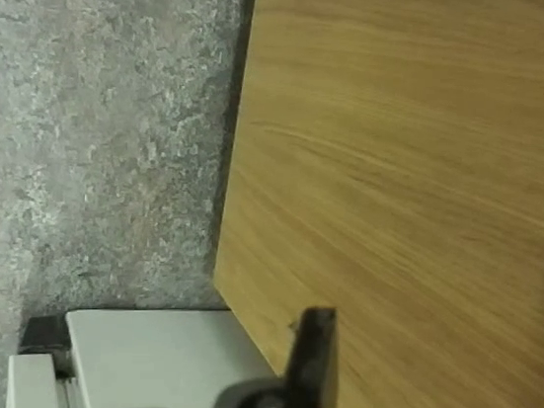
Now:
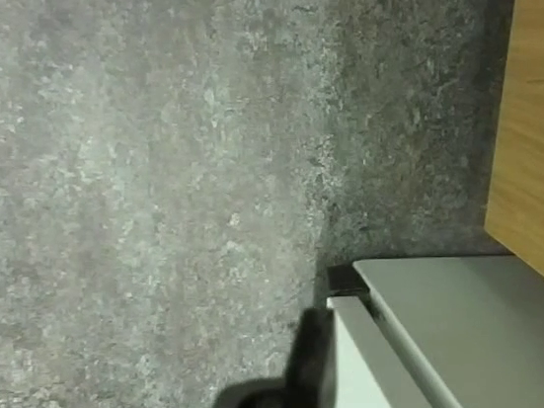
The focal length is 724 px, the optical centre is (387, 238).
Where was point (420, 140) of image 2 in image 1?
[155, 179]
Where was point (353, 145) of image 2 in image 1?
[72, 179]
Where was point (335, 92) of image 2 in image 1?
[50, 116]
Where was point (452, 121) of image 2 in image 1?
[194, 160]
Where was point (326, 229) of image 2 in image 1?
[35, 273]
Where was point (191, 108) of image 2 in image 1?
out of view
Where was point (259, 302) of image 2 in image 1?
out of view
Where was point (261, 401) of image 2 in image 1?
on the gripper
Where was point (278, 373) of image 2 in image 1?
out of view
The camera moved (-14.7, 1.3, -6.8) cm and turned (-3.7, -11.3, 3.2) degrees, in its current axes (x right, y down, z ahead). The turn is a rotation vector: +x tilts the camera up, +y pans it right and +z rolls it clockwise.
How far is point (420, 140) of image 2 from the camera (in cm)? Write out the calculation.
Same point in image 1: (155, 179)
Lens distortion: small
Corrected for the turn = (155, 179) rotated by (3.7, 11.3, -3.2) degrees = (300, 144)
Shift in x = 300 - 420 = -120 px
Pixels from centre = 300 - 387 = -87 px
Depth = (focal length * move right - pixels from centre * move ahead) / shift = (724 * (-14.7) - (-87) * (-6.8)) / (-120) = (-10642.8 - 591.6) / (-120) = -11234.4 / (-120) = 93.6 cm
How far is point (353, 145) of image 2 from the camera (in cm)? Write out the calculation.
Same point in image 1: (72, 179)
Lens distortion: small
Corrected for the turn = (72, 179) rotated by (3.7, 11.3, -3.2) degrees = (225, 150)
Shift in x = 225 - 353 = -128 px
Pixels from centre = 225 - 387 = -162 px
Depth = (focal length * move right - pixels from centre * move ahead) / shift = (724 * (-14.7) - (-162) * (-6.8)) / (-128) = (-10642.8 - 1101.6) / (-128) = -11744.4 / (-128) = 91.8 cm
